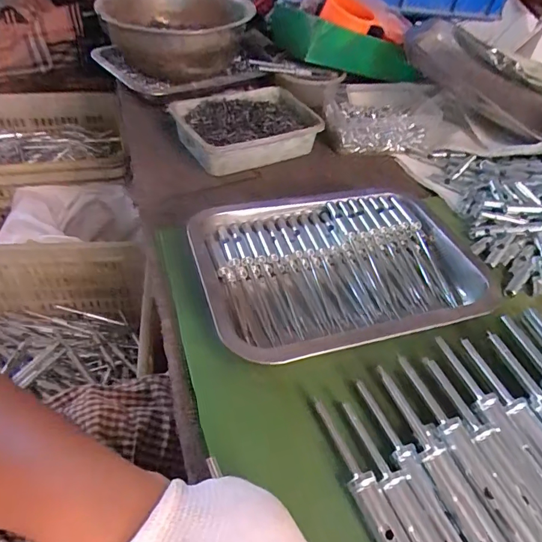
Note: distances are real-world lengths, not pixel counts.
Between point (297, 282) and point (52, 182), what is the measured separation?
0.82 meters

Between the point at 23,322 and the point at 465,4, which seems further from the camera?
the point at 23,322

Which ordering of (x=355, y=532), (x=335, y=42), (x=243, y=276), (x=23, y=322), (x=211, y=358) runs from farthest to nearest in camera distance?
(x=23, y=322) > (x=335, y=42) > (x=243, y=276) > (x=211, y=358) > (x=355, y=532)

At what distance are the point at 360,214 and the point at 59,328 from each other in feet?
2.34

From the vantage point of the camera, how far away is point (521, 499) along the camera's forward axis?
0.897 ft

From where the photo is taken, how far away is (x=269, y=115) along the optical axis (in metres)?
0.58

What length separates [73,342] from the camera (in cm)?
88.2

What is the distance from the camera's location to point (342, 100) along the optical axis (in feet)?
2.17

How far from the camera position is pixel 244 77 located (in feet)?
2.37

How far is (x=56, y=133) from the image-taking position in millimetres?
1210

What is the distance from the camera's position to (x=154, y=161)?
589 millimetres

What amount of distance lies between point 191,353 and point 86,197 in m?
0.78

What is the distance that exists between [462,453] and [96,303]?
0.81 metres

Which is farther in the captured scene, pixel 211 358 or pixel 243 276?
pixel 243 276

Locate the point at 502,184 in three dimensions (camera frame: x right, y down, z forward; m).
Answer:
(0.280, -0.105, 0.531)

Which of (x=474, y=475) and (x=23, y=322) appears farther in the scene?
(x=23, y=322)

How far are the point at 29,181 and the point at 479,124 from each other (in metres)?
0.94

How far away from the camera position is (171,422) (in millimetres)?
452

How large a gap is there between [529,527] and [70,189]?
1045 millimetres

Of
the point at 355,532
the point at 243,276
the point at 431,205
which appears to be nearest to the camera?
the point at 355,532

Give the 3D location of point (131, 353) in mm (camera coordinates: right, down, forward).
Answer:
(-287, 170, 901)

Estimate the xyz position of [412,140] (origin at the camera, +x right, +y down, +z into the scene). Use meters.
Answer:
(0.200, -0.183, 0.619)

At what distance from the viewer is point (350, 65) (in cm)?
70.5
